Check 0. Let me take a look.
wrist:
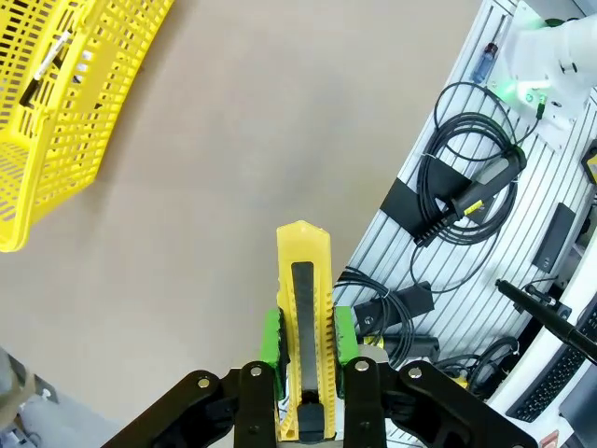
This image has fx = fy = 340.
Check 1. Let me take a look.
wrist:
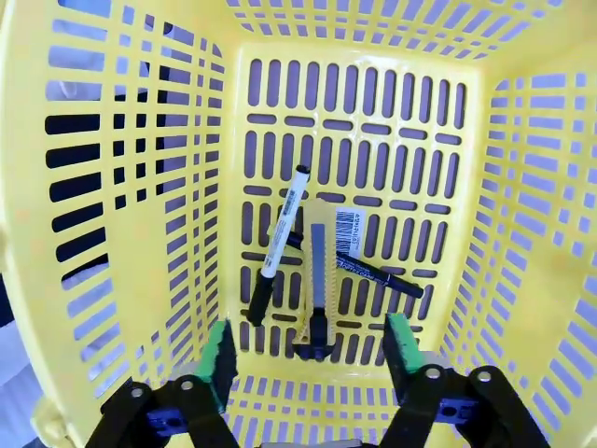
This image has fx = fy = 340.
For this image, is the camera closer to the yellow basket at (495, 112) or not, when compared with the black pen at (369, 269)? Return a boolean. true
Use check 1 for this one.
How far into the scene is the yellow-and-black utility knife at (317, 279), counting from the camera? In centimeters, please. 24.2 cm
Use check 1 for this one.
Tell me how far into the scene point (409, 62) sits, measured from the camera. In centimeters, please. 21.2 cm
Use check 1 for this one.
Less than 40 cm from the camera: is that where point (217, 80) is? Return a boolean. true
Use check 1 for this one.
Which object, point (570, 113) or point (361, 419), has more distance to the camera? point (361, 419)
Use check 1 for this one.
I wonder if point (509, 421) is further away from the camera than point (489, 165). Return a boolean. false
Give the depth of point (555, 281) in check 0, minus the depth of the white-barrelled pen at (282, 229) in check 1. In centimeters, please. 37.3 cm
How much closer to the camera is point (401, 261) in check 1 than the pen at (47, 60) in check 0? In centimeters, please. 6.8 cm
